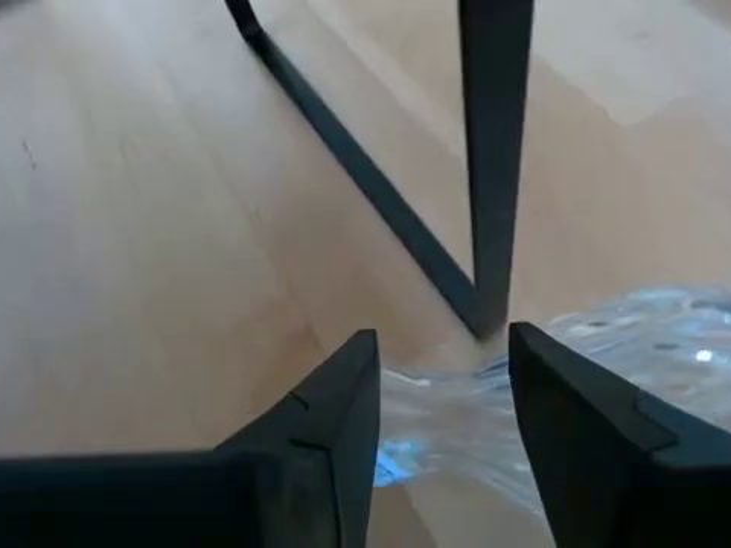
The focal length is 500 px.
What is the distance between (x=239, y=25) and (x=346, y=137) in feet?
0.30

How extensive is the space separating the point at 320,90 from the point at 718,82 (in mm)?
153

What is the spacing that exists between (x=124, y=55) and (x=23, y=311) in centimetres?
13.3

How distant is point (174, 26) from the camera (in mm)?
248

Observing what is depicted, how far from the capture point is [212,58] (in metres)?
0.23

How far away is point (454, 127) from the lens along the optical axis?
0.19 metres

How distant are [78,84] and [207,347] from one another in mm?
161

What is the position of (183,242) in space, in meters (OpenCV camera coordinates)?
(-0.067, -0.012, 0.186)

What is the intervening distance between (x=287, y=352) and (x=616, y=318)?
100mm

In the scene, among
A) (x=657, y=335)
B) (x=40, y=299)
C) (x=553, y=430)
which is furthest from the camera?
(x=40, y=299)

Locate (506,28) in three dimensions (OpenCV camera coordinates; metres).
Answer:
(0.020, -0.034, 0.067)

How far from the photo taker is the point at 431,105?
0.19 meters

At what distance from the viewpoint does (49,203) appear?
208mm

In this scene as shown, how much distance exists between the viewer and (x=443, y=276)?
0.16m

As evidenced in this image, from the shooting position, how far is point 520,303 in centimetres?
14.9

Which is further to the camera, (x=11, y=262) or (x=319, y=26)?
(x=319, y=26)

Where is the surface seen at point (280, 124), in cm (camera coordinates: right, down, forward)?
(-3.4, -6.2, 20.5)

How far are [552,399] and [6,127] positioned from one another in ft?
0.87

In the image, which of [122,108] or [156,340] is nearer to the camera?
[156,340]

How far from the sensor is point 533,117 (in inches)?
7.10

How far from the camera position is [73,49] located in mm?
254

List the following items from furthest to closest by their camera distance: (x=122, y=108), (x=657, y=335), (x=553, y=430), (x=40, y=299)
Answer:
1. (x=122, y=108)
2. (x=40, y=299)
3. (x=657, y=335)
4. (x=553, y=430)

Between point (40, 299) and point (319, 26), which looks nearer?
point (40, 299)
